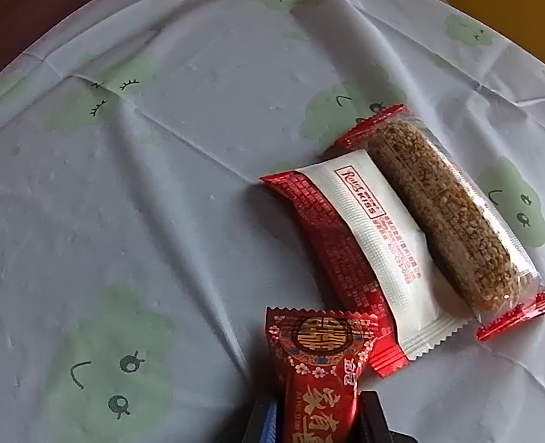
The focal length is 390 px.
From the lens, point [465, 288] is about 131 mm away.
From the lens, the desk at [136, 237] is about 145 mm away.
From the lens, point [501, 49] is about 260 mm away.
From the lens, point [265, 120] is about 183 mm away.
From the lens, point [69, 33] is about 238 mm away.
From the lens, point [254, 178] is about 163 mm away.
